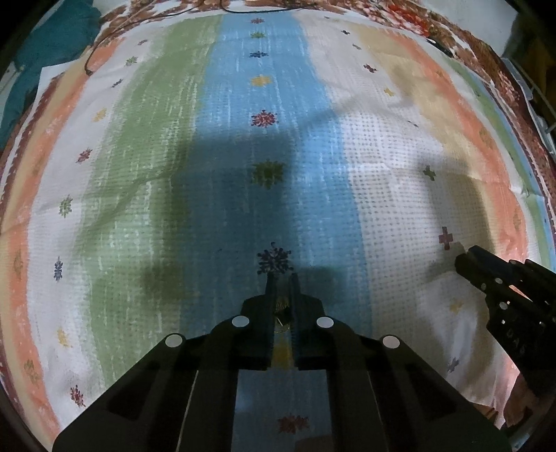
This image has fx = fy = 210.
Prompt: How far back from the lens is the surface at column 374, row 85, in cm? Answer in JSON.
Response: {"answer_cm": 18.4}

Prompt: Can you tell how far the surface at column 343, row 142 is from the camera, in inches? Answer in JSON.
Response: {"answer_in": 6.0}

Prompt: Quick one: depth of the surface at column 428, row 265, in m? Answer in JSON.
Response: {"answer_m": 0.132}

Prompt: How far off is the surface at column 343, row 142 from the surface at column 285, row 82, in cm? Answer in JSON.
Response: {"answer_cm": 8.8}

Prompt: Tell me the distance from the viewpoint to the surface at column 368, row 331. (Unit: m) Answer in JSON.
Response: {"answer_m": 0.119}

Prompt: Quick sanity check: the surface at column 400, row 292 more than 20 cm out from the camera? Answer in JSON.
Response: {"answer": false}

